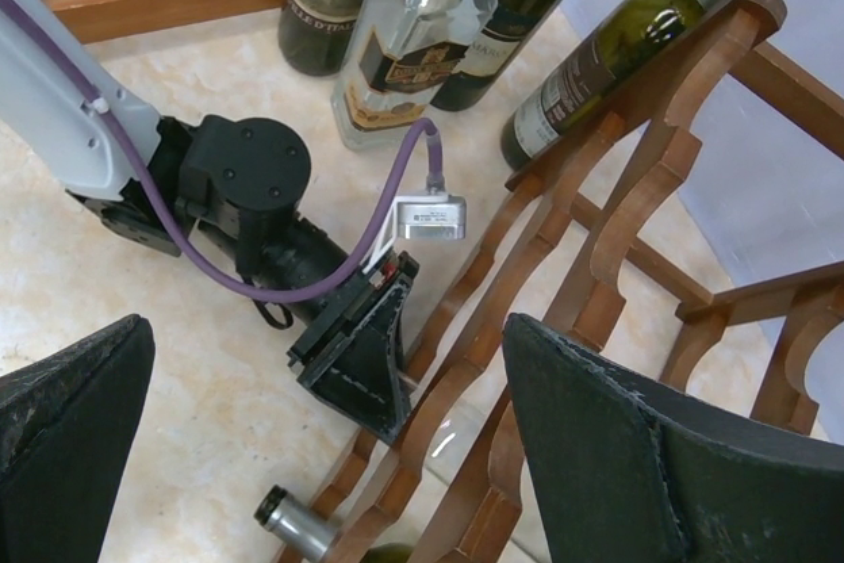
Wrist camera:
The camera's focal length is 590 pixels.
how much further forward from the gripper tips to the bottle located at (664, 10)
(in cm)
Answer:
28.1 centimeters.
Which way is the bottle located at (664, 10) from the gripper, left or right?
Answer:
Right.
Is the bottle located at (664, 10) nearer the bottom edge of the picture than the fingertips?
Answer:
No.
